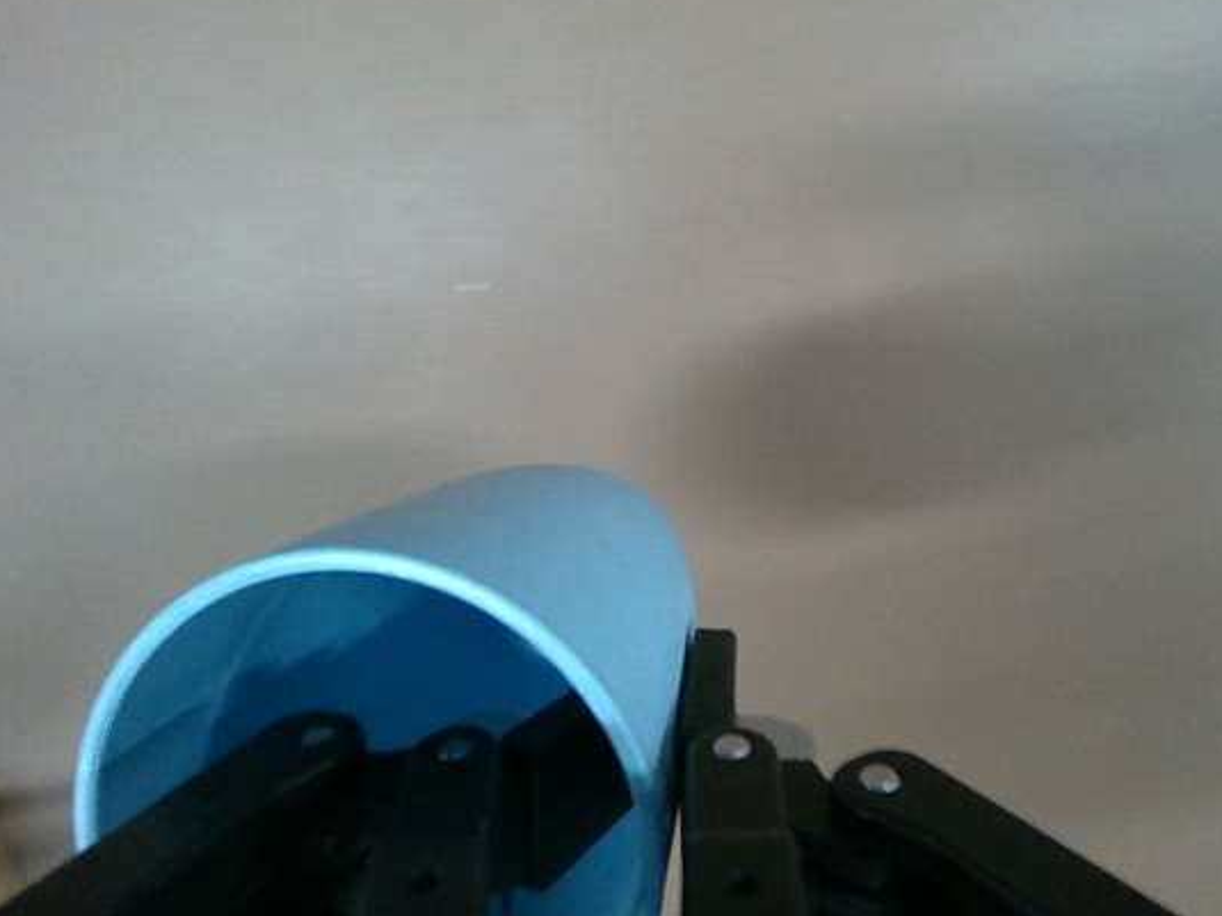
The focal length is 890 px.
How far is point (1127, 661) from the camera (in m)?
0.341
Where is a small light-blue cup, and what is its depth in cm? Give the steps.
Position in the image: (476, 599)
Endpoints: (147, 628), (675, 712)
Apparent size = √((675 - 147)² + (712 - 628)²) = 535 px
Actual size ≈ 7.8 cm
Depth = focal length × actual size / apparent size = 890 × 7.8 / 535 = 13.0 cm
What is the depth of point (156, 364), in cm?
31.3
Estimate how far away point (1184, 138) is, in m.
0.298
